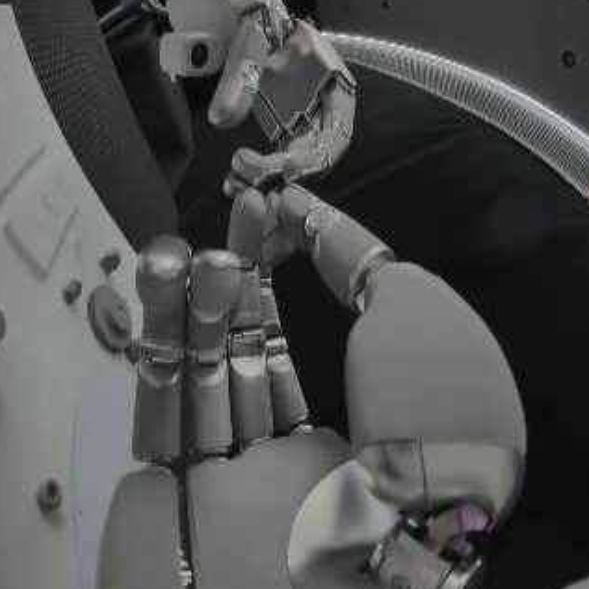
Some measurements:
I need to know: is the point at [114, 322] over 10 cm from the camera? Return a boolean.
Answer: True
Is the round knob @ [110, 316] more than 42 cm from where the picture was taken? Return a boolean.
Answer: False
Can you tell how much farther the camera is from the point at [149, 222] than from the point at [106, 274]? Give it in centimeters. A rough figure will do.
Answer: Approximately 20 cm
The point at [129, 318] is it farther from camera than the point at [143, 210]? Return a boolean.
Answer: False
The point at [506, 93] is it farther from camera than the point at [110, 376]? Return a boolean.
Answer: True
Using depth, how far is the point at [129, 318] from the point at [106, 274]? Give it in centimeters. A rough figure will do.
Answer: Approximately 6 cm
